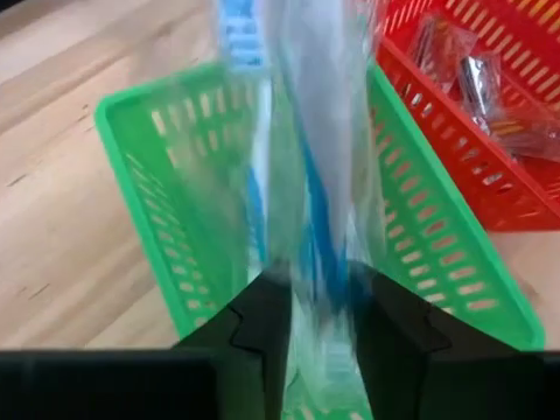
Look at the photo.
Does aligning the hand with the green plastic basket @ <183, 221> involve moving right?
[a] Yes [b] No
[b]
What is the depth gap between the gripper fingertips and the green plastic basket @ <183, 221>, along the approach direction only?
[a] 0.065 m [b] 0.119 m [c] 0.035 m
[a]
